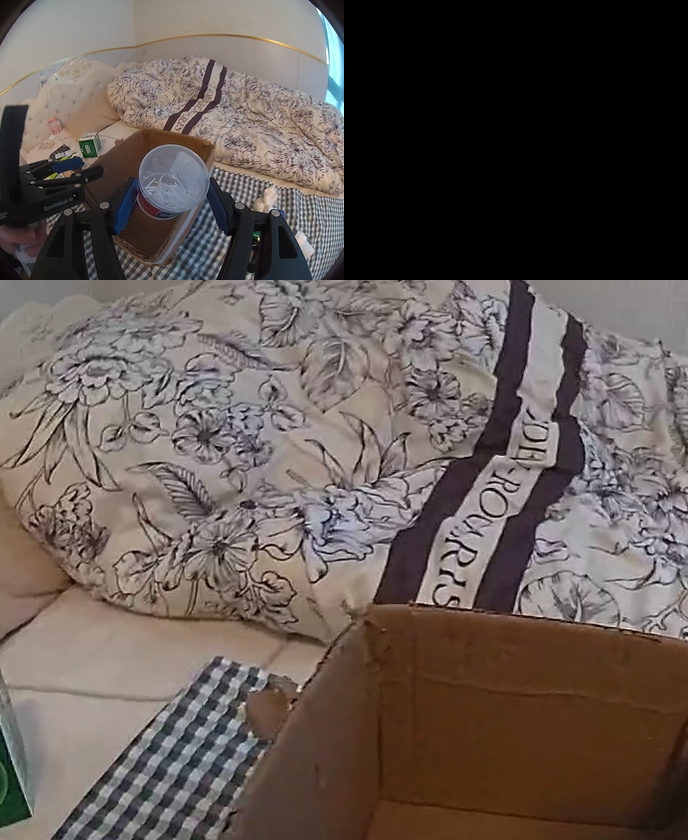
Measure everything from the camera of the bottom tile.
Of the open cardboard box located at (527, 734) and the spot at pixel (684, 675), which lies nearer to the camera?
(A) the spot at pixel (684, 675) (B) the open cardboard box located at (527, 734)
A

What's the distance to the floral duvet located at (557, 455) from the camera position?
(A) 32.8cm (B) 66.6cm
B

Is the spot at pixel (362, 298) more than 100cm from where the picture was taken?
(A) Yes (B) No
B

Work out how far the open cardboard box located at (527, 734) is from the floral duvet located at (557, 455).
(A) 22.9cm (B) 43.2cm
B

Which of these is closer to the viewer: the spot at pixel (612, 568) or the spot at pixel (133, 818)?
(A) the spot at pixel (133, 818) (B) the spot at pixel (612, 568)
A

